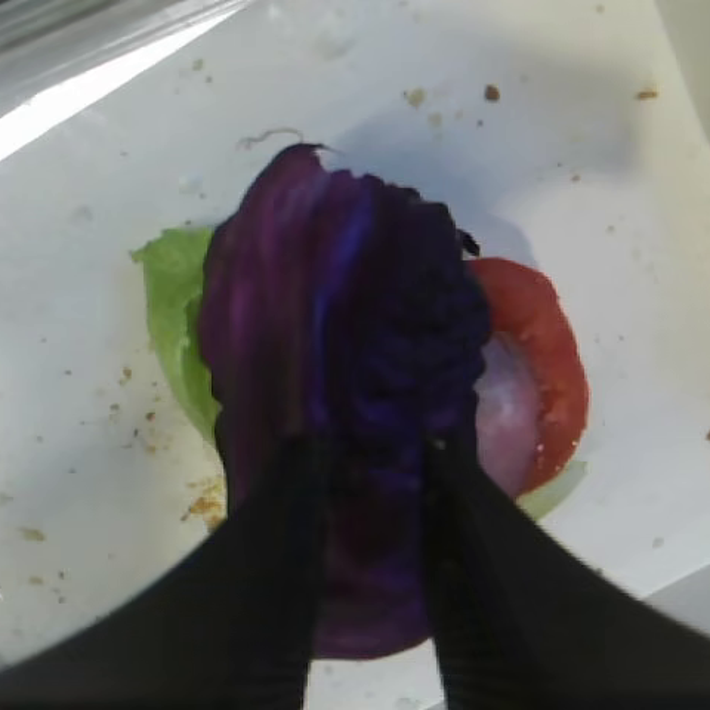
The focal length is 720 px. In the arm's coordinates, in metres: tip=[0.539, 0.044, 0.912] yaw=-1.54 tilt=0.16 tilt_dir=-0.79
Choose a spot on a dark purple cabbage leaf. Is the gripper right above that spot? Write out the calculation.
Dark purple cabbage leaf: at (343, 318)
Spot straight below the gripper: (376, 488)
Gap right in the picture ≈ -0.004 m
Gap up in the picture ≈ 0.026 m
Picture right, in the arm's axes = (cos(yaw), sin(yaw)) = (cos(-1.54), sin(-1.54)) = (0.031, -1.000)
Picture up, in the arm's axes = (-sin(yaw), cos(yaw)) = (1.000, 0.031)
Move = gap right × picture right + gap up × picture up = -0.004 × (0.031, -1.000) + 0.026 × (1.000, 0.031) = (0.026, 0.005) m
Target = tip + move = (0.539, 0.044) + (0.026, 0.005) = (0.565, 0.049) m
Length of the move = √(0.026² + 0.005²) = 0.026 m
Lined up (within 0.02 m)? 0.026 ≥ 0.02, so no
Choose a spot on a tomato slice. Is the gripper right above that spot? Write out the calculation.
Tomato slice: at (527, 314)
Spot straight below the gripper: (376, 488)
Gap right in the picture ≈ 0.041 m
Gap up in the picture ≈ 0.018 m
Picture right, in the arm's axes = (cos(yaw), sin(yaw)) = (cos(-1.54), sin(-1.54)) = (0.031, -1.000)
Picture up, in the arm's axes = (-sin(yaw), cos(yaw)) = (1.000, 0.031)
Move = gap right × picture right + gap up × picture up = 0.041 × (0.031, -1.000) + 0.018 × (1.000, 0.031) = (0.019, -0.040) m
Target = tip + move = (0.539, 0.044) + (0.019, -0.040) = (0.558, 0.004) m
Length of the move = √(0.019² + (-0.040)²) = 0.044 m
Lined up (within 0.02 m)? 0.044 ≥ 0.02, so no
